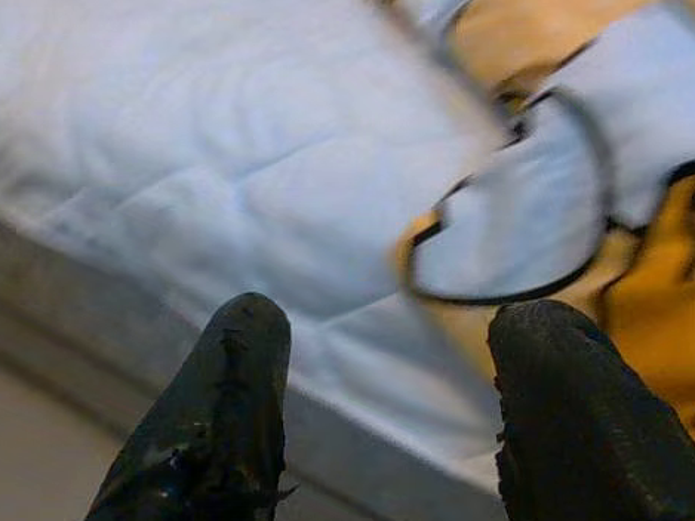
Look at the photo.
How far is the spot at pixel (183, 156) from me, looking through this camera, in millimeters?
430 millimeters
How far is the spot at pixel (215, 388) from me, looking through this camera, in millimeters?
71 millimeters
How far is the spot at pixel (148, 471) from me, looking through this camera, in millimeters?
60 millimeters
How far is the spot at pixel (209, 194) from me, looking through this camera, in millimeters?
411 millimeters
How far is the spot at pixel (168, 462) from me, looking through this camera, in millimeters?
61 millimeters
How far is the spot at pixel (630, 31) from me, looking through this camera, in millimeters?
310 millimeters
